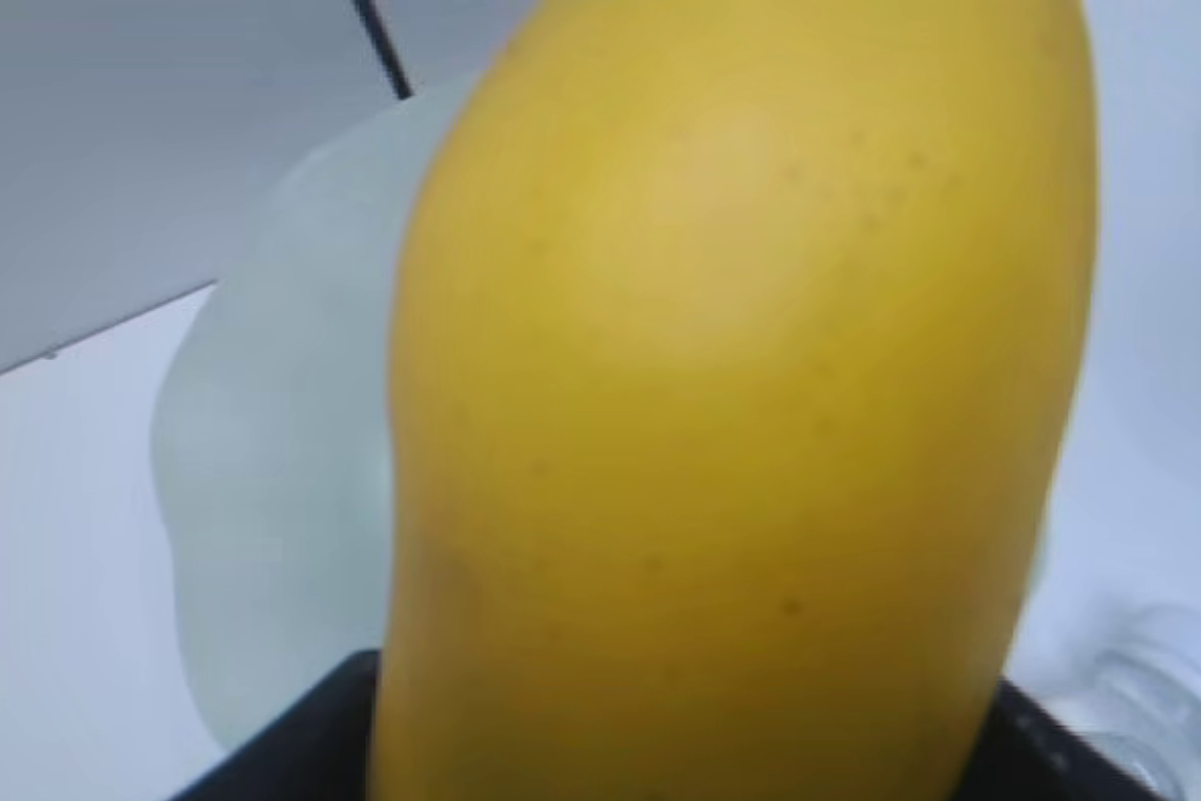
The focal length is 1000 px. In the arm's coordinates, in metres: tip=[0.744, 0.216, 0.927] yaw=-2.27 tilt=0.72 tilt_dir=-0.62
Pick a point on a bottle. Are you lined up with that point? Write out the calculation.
Bottle: pixel (1171, 699)
Going straight down, the gripper lands at: (655, 719)
Error right in the picture ≈ 0.105 m
Error up in the picture ≈ 0.015 m
Picture right, in the arm's axes = (cos(yaw), sin(yaw)) = (cos(-2.27), sin(-2.27)) = (-0.644, -0.765)
Picture up, in the arm's axes = (-sin(yaw), cos(yaw)) = (0.765, -0.644)
Move = error right × picture right + error up × picture up = 0.105 × (-0.644, -0.765) + 0.015 × (0.765, -0.644) = (-0.056, -0.090) m
New position = tip + move = (0.744, 0.216) + (-0.056, -0.090) = (0.688, 0.126) m
Distance to move = √((-0.056)² + (-0.090)²) = 0.106 m
Lined up (within 0.02 m)? 0.106 ≥ 0.02, so no
